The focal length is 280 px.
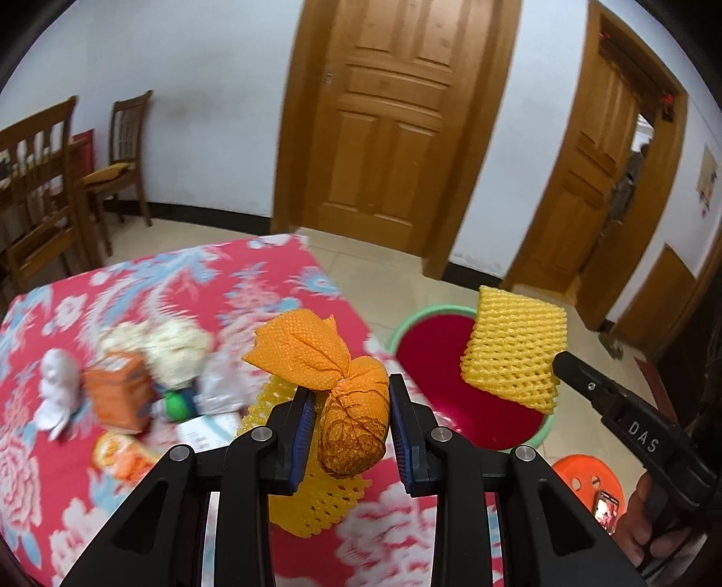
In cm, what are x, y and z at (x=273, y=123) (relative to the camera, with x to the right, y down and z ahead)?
(-40.5, -92.1, 111.8)

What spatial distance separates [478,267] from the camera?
4.650 ft

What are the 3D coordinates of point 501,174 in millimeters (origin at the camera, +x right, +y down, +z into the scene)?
(696, -637, 1081)

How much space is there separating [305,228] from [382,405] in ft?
5.558

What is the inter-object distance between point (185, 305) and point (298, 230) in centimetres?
143.1

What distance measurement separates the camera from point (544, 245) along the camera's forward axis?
1511mm

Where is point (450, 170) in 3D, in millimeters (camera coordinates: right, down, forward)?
(517, -748, 1314)

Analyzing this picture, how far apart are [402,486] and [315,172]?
1586 mm

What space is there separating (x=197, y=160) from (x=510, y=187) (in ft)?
5.574

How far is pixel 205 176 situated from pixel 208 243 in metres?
0.410

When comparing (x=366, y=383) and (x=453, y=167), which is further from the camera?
(x=453, y=167)

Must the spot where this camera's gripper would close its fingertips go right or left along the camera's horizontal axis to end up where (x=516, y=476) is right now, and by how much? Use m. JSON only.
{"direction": "right", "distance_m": 0.042}

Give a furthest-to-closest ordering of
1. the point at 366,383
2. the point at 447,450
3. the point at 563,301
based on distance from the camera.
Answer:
the point at 563,301 > the point at 366,383 > the point at 447,450

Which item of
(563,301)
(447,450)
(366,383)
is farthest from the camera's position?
(563,301)

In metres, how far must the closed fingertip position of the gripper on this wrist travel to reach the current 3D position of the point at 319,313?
0.199

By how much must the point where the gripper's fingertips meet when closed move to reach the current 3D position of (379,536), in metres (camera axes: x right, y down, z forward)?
(0.018, 0.131, 0.023)

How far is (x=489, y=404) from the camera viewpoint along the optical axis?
0.444 meters

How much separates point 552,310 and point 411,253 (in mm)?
1543

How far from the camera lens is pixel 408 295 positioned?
52.94 inches

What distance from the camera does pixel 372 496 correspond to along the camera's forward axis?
0.178 metres

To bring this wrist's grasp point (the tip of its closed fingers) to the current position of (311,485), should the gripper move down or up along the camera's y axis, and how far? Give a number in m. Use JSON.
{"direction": "down", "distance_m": 0.041}

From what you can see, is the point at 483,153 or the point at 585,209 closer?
the point at 483,153

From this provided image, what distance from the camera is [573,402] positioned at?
0.992 m

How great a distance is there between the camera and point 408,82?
1052 millimetres

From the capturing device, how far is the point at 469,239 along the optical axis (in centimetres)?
132.9

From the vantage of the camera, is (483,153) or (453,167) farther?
(453,167)

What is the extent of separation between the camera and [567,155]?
90.9cm
